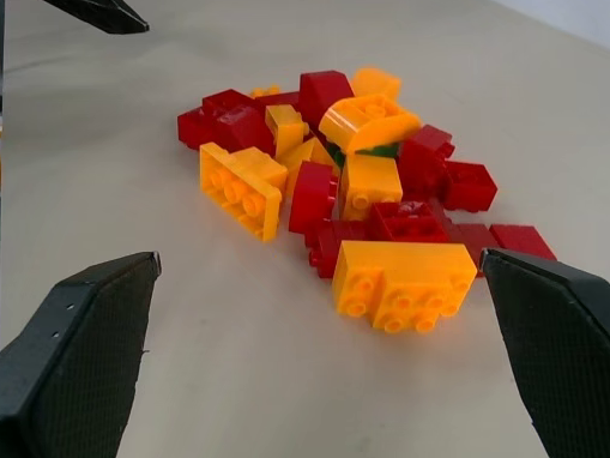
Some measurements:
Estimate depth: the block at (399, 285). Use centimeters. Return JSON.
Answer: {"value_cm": 20.5}
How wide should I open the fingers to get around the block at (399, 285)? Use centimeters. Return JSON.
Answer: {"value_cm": 4.0}
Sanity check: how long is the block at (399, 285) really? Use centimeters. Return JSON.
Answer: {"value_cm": 6.3}
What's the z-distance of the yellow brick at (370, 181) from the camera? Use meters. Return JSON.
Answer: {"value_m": 0.268}
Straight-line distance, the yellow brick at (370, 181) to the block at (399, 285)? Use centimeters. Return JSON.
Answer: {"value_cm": 8.2}
